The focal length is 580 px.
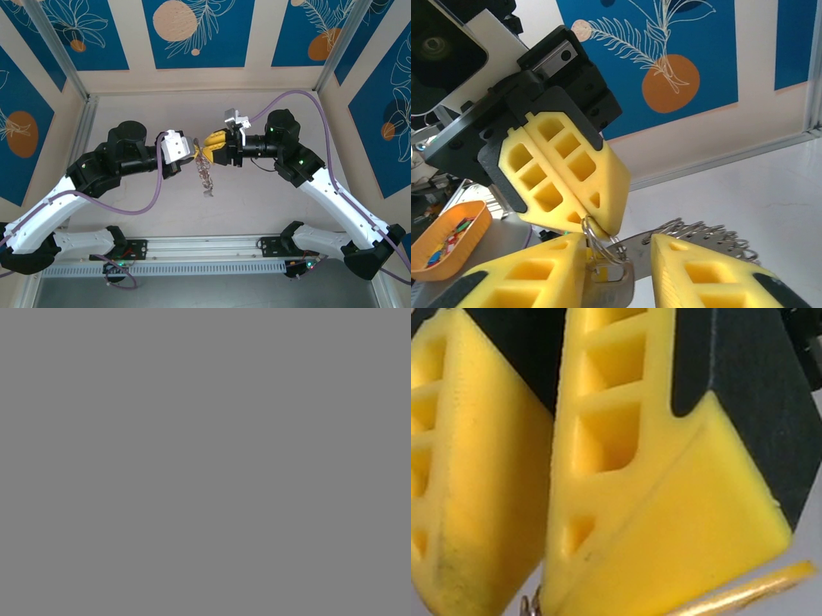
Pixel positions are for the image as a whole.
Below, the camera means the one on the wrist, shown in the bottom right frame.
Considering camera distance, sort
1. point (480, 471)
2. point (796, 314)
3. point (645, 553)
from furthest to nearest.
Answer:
point (796, 314) > point (480, 471) > point (645, 553)

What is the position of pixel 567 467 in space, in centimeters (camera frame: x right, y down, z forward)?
(-0.8, 0.1, 8.7)

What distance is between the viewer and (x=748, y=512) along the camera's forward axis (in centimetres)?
8.5

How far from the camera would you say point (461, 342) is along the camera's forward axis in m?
0.114

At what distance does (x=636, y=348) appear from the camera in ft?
0.293

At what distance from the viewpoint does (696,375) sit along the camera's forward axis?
0.261 ft

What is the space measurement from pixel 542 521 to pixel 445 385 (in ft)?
0.119

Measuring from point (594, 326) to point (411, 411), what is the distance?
45mm

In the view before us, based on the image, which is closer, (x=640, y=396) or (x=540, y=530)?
(x=640, y=396)

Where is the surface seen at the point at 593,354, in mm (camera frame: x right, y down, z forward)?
(-4, -17, 92)

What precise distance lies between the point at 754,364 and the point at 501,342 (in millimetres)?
57

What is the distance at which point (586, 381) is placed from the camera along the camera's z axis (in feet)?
0.301

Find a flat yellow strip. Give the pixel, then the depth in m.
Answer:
[693,615], 0.092 m

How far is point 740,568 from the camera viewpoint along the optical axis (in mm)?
90

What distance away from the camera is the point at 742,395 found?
8.5 centimetres

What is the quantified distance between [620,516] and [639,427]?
0.047 feet

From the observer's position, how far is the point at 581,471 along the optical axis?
8.8 centimetres

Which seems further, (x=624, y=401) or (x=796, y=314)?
(x=796, y=314)
